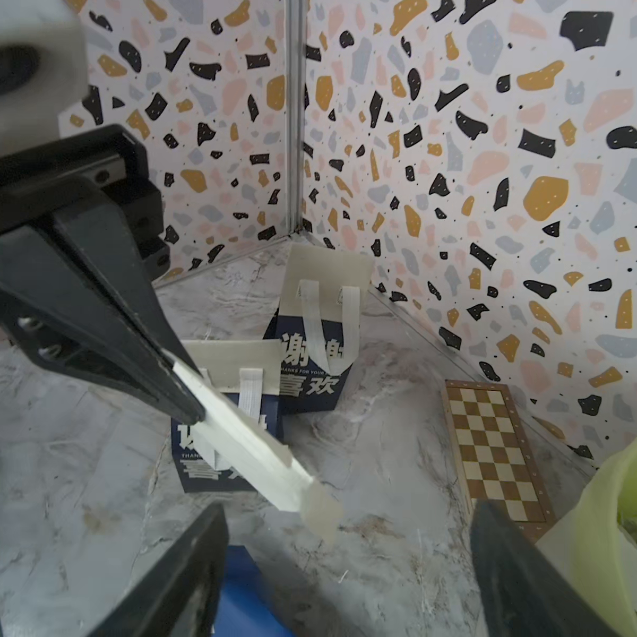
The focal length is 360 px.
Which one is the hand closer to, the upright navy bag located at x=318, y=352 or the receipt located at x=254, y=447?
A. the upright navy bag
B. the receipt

B.

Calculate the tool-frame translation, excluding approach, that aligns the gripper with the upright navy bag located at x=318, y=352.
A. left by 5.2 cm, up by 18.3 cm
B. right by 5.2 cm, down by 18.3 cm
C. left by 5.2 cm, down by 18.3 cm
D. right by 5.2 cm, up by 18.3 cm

C.

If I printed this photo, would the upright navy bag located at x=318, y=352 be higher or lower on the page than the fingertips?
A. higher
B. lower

A.

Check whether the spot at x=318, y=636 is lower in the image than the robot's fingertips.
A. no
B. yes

B.

